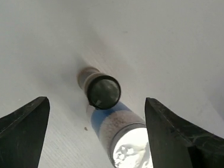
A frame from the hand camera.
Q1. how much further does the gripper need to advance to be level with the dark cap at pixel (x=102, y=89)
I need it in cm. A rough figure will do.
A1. 7 centimetres

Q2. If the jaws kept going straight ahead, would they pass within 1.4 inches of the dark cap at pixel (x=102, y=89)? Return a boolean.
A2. False

